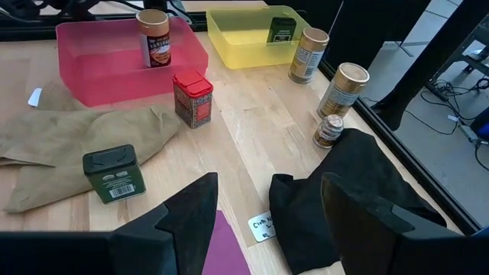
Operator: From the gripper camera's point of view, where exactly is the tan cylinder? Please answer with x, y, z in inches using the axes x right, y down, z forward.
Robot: [-7.1, -7.6, 18.7]
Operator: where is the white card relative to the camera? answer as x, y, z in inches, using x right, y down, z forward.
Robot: [0.9, 5.0, 14.0]
